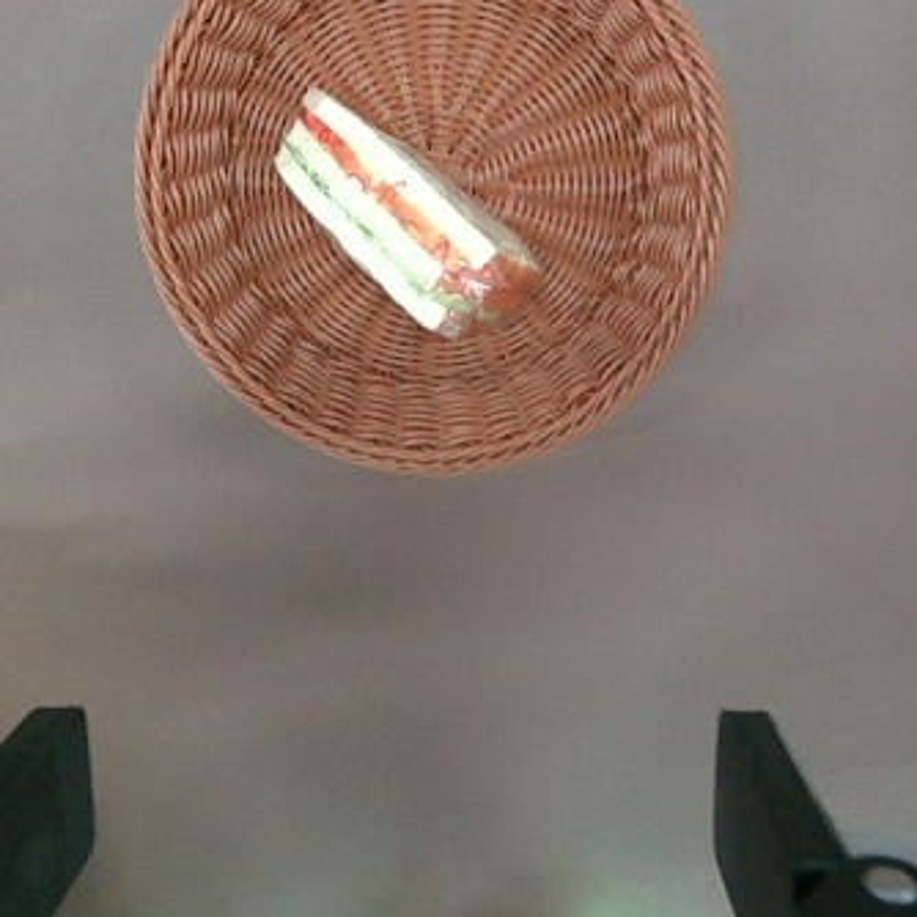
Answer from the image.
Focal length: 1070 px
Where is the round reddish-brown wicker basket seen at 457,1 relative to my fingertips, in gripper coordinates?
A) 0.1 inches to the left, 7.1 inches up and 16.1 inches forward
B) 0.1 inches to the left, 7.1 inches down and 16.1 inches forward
A
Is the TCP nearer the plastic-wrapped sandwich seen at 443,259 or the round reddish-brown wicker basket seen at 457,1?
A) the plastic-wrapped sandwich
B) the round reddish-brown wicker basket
A
